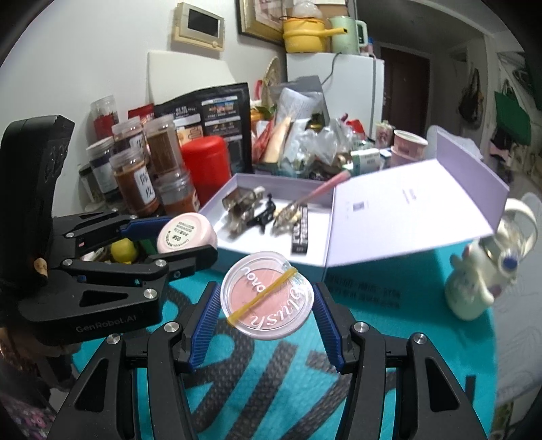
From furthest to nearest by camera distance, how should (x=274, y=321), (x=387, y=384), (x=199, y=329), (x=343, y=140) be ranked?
1. (x=343, y=140)
2. (x=387, y=384)
3. (x=274, y=321)
4. (x=199, y=329)

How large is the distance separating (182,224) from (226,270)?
6.56 inches

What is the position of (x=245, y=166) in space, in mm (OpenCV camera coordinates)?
(-56, -168, 524)

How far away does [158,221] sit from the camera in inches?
6.43

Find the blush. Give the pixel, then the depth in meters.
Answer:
(266, 299), 0.112 meters

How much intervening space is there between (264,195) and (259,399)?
395 mm

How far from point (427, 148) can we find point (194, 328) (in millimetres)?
1009

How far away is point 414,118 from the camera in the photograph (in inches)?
100.02

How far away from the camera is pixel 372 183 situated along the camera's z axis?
32.7cm

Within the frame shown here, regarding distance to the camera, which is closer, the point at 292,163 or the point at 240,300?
the point at 240,300

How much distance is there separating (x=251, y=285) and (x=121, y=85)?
52.1 cm

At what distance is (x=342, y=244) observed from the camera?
0.834 feet

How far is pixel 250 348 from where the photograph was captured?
8.72 inches

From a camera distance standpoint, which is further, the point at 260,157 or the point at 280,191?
the point at 260,157

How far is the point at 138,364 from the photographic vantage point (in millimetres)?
60

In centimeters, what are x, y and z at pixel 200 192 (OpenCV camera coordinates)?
(-13.7, -8.1, 41.4)

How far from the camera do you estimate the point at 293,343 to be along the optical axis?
0.22m

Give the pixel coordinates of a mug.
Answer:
(475,280)

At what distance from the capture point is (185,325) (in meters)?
0.08
